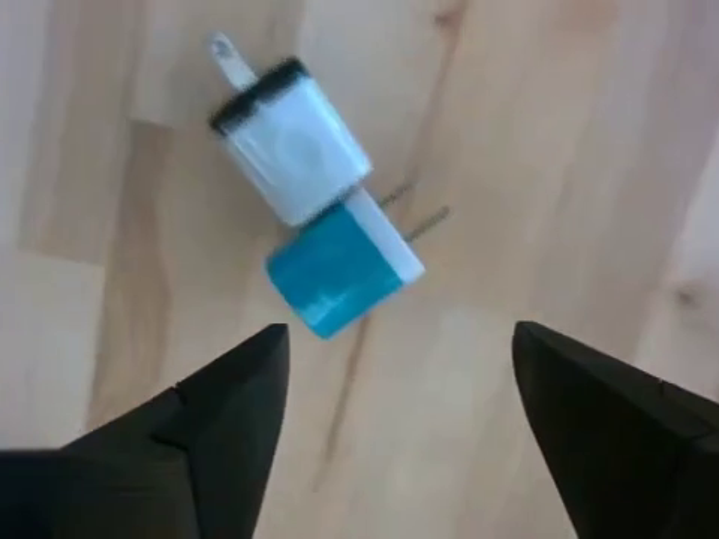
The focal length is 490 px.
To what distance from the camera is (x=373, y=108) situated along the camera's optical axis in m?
0.151

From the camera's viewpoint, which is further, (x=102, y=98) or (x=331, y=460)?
(x=331, y=460)

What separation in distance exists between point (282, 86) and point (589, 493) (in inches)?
4.23

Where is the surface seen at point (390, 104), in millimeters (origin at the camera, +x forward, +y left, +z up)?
(151, -10, 52)

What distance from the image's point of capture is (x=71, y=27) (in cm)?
14.5

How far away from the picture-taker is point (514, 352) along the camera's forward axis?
0.342 ft

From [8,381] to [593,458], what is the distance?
0.183 metres

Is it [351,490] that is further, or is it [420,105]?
[351,490]

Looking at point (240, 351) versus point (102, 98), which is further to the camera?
point (102, 98)

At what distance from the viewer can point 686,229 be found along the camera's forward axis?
6.29 inches

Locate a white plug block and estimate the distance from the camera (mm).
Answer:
(288, 138), 124 mm

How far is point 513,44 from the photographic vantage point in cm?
14.7

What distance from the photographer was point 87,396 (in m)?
0.169

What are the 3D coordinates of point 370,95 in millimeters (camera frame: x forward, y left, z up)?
(150, -4, 54)

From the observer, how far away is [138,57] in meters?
0.147

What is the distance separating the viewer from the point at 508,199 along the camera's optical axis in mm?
157

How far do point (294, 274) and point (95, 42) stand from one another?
0.310 ft
